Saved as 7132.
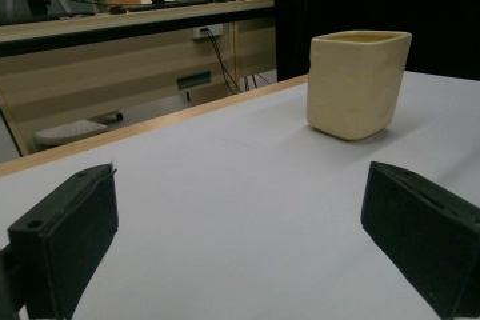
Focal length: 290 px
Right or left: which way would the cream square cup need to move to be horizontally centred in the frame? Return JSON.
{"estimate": "left"}
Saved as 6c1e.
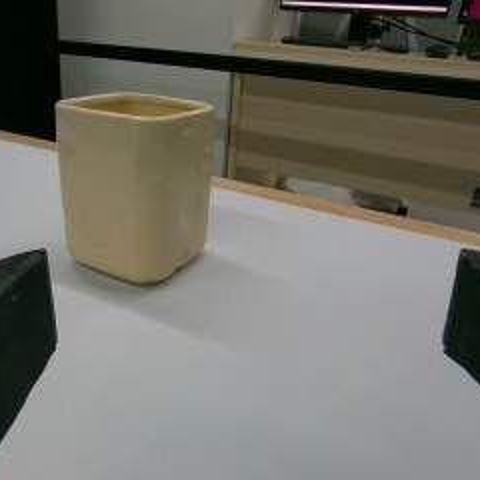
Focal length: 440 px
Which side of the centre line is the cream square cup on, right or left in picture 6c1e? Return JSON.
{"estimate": "left"}
